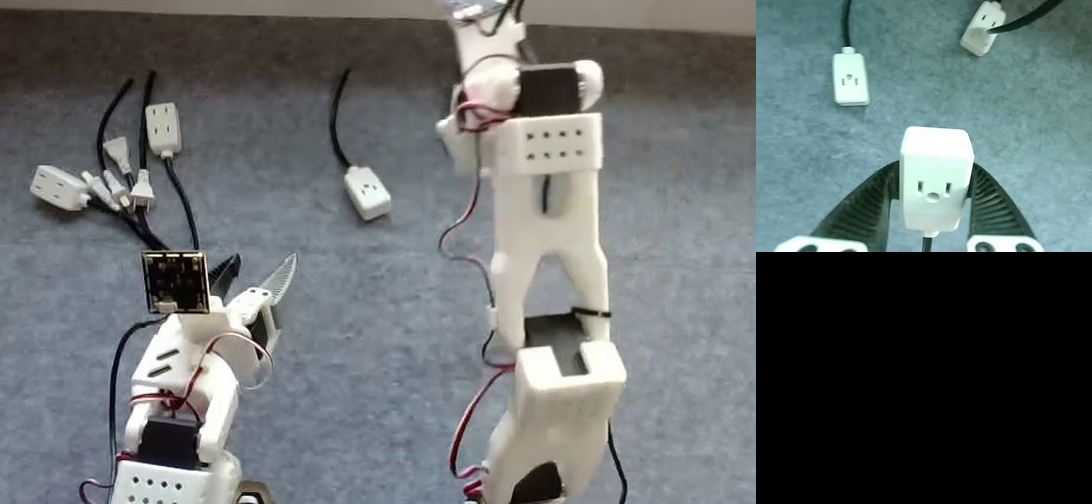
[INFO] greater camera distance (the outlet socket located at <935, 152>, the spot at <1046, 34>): The spot at <1046, 34>
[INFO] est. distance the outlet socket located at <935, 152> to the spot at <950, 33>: 8 inches
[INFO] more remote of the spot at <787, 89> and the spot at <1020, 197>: The spot at <1020, 197>
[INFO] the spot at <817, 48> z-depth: 10 inches
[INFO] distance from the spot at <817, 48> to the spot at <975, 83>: 7 inches
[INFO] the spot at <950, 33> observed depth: 10 inches
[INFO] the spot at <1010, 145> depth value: 11 inches
